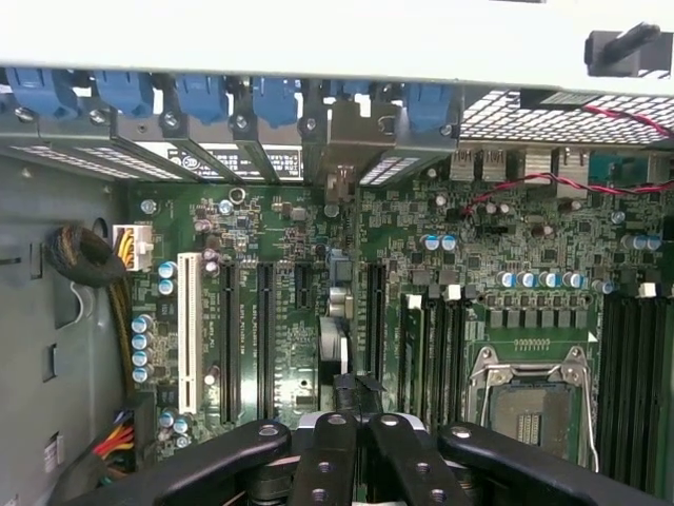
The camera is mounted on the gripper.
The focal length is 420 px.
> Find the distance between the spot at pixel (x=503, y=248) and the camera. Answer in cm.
approximately 24.0 centimetres
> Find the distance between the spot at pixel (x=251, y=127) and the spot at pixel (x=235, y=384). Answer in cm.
approximately 15.9 centimetres
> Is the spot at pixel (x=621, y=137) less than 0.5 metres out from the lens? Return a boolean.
true
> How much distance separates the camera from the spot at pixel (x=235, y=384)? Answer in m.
approximately 0.232 metres
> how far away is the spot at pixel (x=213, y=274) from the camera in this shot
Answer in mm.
approximately 227 millimetres
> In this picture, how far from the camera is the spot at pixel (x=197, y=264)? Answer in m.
approximately 0.221 metres
